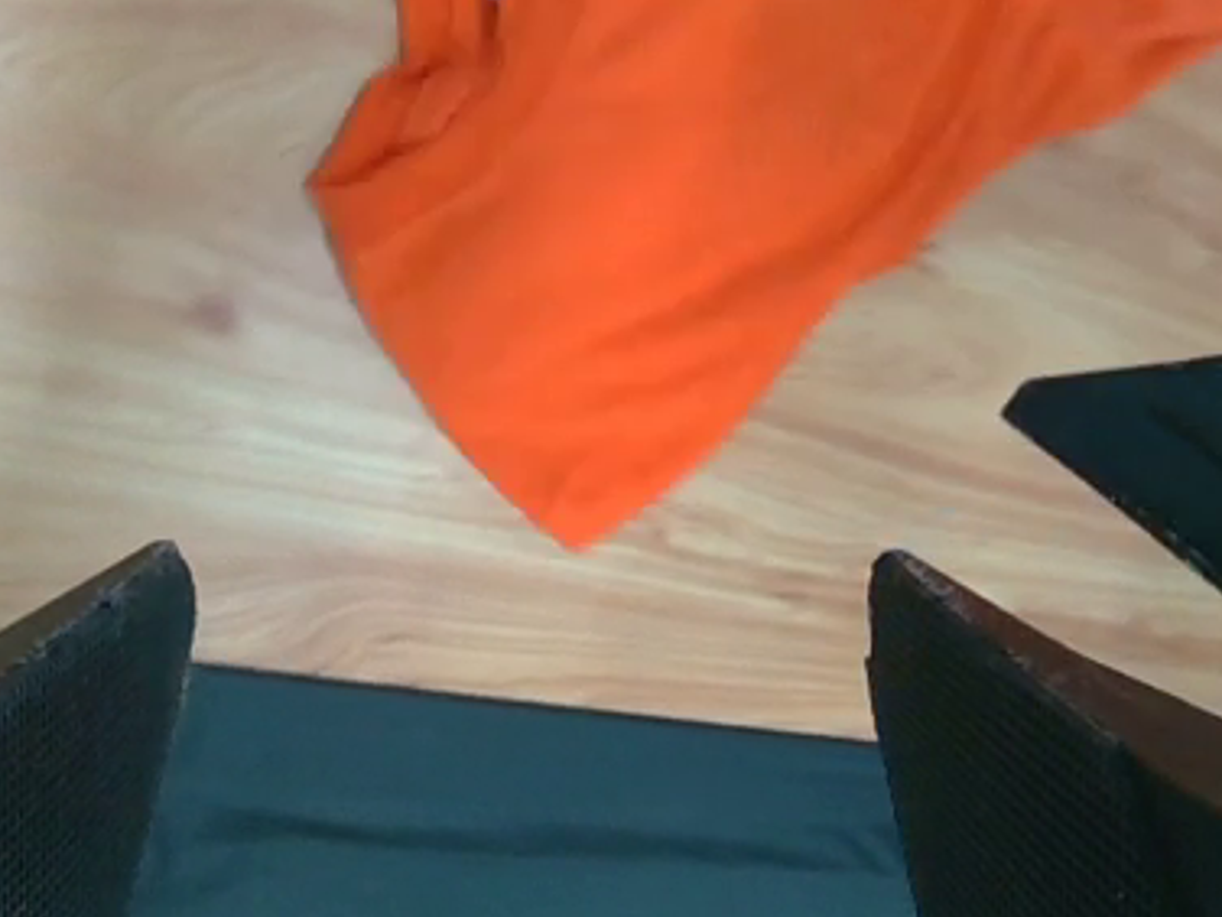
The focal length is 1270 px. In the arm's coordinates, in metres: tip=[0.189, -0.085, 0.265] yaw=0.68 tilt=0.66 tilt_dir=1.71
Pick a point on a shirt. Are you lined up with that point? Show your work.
Shirt: pixel (586, 356)
Going straight down, the gripper lands at: (210, 233)
Error right in the picture ≈ 0.119 m
Error up in the picture ≈ -0.046 m
Picture right, in the arm's axes = (cos(yaw), sin(yaw)) = (cos(0.68), sin(0.68)) = (0.778, 0.629)
Picture up, in the arm's axes = (-sin(yaw), cos(yaw)) = (-0.629, 0.778)
Move = error right * picture right + error up * picture up = 0.119 * (0.778, 0.629) + (-0.046) * (-0.629, 0.778) = (0.122, 0.039) m
Goal = tip + move = (0.189, -0.085) + (0.122, 0.039) = (0.311, -0.046) m
Length of the move = sqrt(0.122^2 + 0.039^2) = 0.128 m
Lined up (within 0.02 m)? 0.128 >= 0.02, so no
